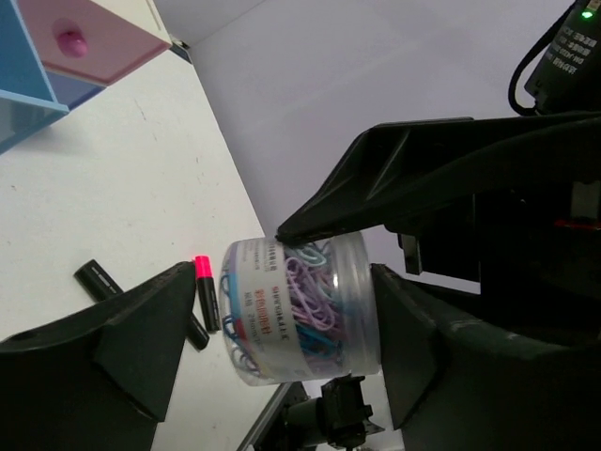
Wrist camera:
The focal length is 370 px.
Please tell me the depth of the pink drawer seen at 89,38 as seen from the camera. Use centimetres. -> 28cm
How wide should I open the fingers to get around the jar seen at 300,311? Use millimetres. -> 55mm
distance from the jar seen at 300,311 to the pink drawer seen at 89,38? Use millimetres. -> 285mm
